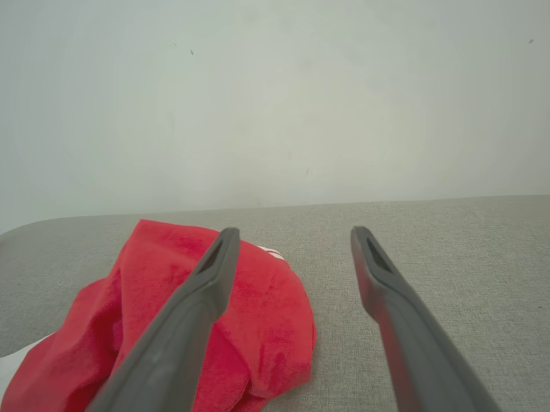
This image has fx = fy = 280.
Where along the depth axis is pixel <455, 104>, counting from the camera? Tell me briefly. Close to 17.1 inches.
How far away does pixel <384, 379> sit from the point where this was shot? Answer in a sentence. The camera is 7.0 inches from pixel <384, 379>.
Which one is closer to the lens, pixel <319, 241> or pixel <366, 48>, in this image? Tell me briefly. Pixel <319, 241>.
What is the true 3D distance from pixel <319, 241> to pixel <337, 352>? Answer in a sentence. The distance is about 5.5 inches.
